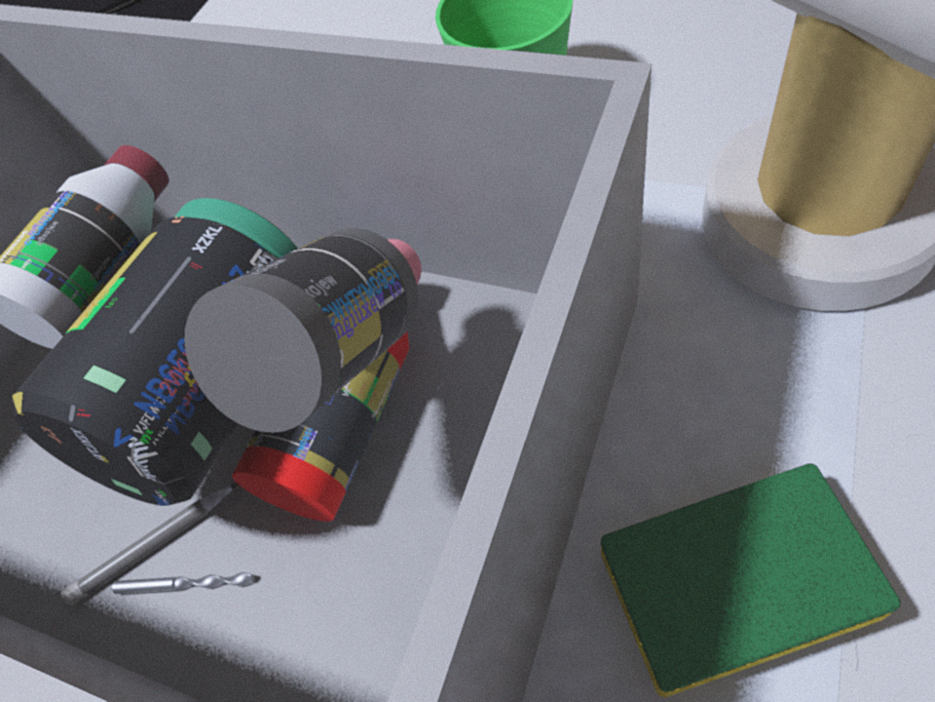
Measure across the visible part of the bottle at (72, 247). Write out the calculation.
Physical span ≈ 11.1 cm
Edges: (6, 326), (150, 156)
Apparent span = sqrt((150 - 6)^2 + (326 - 156)^2) = 223 px
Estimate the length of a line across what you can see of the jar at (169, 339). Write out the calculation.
Physical span ≈ 15.1 cm
Edges: (84, 475), (251, 210)
Apparent span = sqrt((251 - 84)^2 + (475 - 210)^2) = 313 px
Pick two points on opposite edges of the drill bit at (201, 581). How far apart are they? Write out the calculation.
Physical span ≈ 8.0 cm
Edges: (112, 587), (255, 578)
Apparent span = sqrt((255 - 112)^2 + (587 - 578)^2) = 143 px
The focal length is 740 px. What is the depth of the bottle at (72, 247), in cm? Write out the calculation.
Depth = focal length * physical span / apparent span = 740 * 11.1 / 223 = 36.8 cm
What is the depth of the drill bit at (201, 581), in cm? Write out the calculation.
Depth = focal length * physical span / apparent span = 740 * 8.0 / 143 = 41.4 cm
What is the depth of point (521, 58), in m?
0.327
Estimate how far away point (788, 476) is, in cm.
35.9
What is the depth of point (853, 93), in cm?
33.8
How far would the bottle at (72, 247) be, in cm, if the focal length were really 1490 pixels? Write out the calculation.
Depth = focal length * physical span / apparent span = 1490 * 11.1 / 223 = 74.2 cm
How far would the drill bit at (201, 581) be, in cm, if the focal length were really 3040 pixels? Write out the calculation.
Depth = focal length * physical span / apparent span = 3040 * 8.0 / 143 = 170.1 cm
